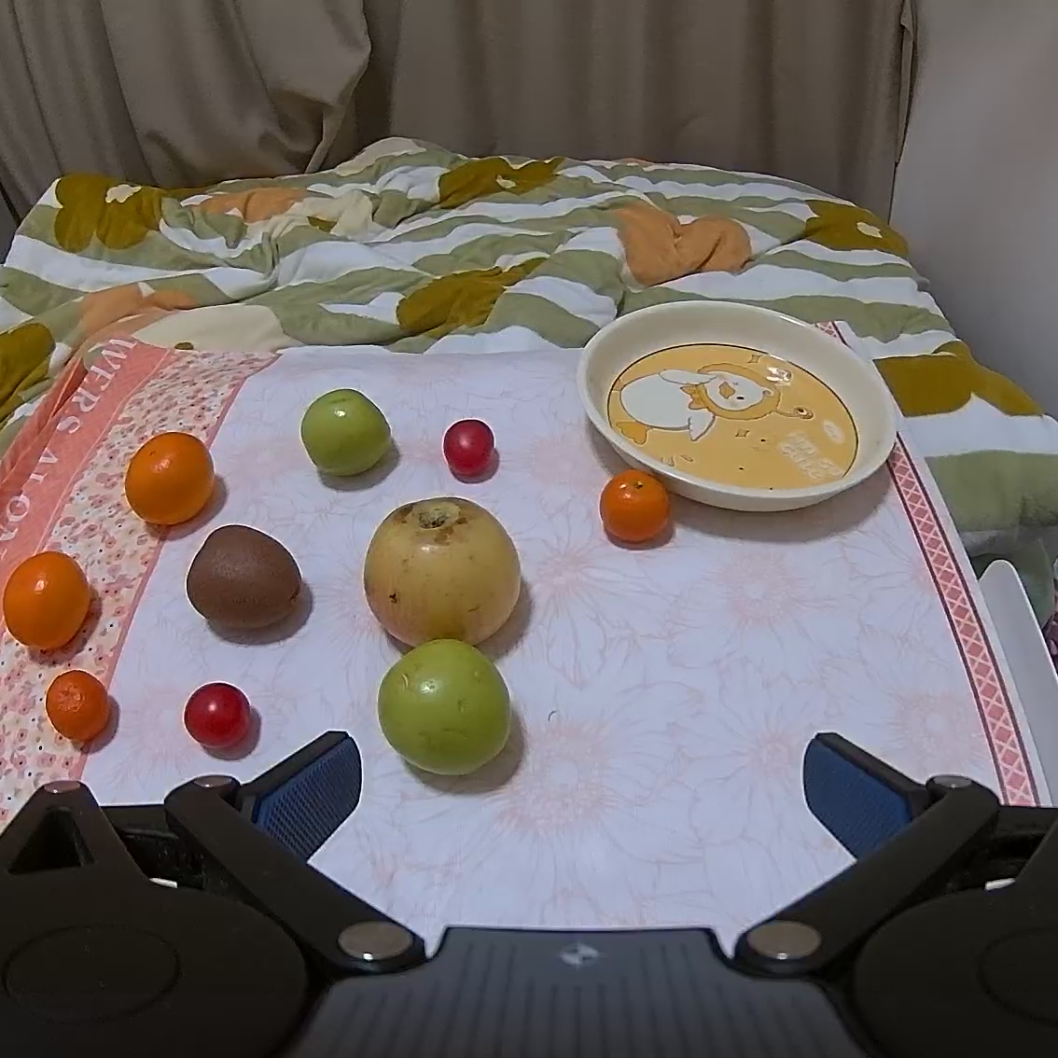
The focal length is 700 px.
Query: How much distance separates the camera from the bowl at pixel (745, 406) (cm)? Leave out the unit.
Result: 43.9
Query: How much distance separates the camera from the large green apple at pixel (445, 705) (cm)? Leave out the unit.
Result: 26.2
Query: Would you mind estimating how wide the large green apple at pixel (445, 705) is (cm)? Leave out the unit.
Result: 5.4
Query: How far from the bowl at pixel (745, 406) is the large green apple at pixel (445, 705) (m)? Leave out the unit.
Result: 0.288
